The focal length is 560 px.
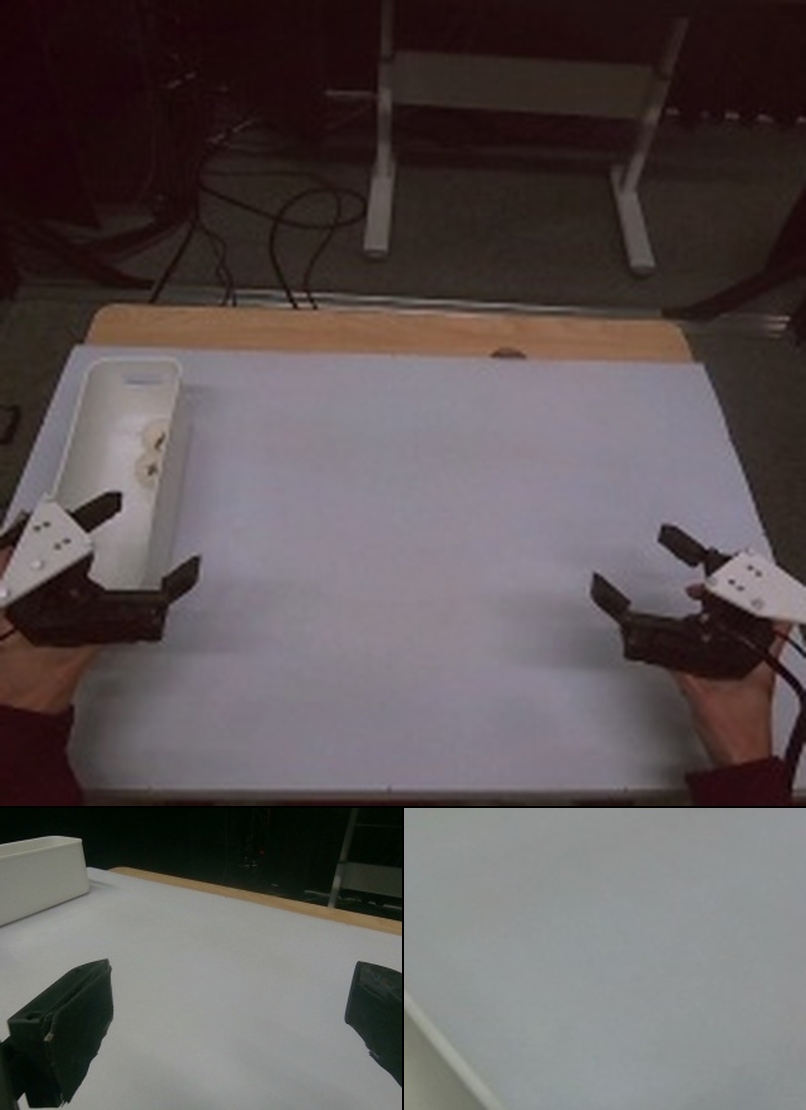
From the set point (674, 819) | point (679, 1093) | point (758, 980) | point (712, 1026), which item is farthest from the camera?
point (674, 819)

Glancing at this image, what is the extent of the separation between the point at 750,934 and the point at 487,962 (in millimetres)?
140

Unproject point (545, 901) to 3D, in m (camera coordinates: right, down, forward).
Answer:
(-0.034, -0.033, 0.318)

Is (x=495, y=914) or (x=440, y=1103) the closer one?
(x=440, y=1103)

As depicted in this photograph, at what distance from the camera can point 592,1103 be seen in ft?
0.746

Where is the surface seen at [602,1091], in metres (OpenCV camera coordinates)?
(-0.002, 0.052, 0.231)

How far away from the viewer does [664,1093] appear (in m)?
0.232

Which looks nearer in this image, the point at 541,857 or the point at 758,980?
the point at 758,980

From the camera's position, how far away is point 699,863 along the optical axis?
35.1cm

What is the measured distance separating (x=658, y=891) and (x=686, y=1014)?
0.092m

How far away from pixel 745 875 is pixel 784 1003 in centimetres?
10.2

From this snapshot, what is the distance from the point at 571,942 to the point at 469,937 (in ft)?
0.179

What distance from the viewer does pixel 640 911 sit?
314 millimetres

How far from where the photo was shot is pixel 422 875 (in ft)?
1.089

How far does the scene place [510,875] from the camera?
33.5 centimetres

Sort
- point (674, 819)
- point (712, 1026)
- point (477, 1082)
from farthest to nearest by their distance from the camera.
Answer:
point (674, 819) > point (712, 1026) > point (477, 1082)

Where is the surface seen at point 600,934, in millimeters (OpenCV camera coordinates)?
(-3, -13, 299)

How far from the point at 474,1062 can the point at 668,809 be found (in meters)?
0.243

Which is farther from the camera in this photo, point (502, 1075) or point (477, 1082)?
point (502, 1075)

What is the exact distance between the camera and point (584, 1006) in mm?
263

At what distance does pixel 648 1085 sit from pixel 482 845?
20.3cm

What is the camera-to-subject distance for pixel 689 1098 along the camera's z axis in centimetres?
23.1

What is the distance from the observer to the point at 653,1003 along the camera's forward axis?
26.5 cm
